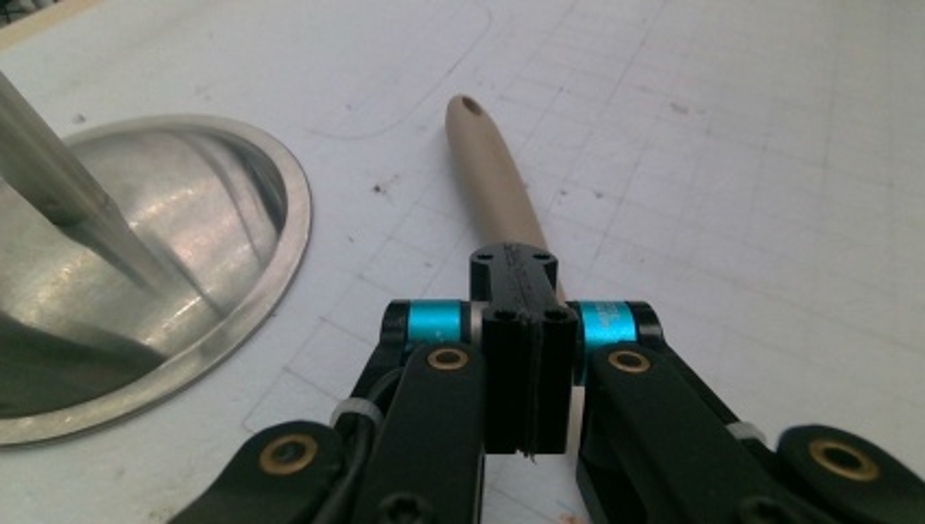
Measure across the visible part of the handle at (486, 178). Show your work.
Physical size ≈ 2.3 cm
Edge pixels: (461, 188), (516, 167)
Size in pixels = √((516 − 461)² + (188 − 167)²) = 59 px
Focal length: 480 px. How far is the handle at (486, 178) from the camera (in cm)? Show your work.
Depth = focal length × physical size / size in pixels = 480 × 2.3 / 59 = 18.7 cm
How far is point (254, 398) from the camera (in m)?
0.143
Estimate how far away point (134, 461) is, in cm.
13.2
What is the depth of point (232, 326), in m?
0.155
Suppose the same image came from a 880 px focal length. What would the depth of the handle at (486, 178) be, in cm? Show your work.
Depth = focal length × physical size / size in pixels = 880 × 2.3 / 59 = 34.3 cm
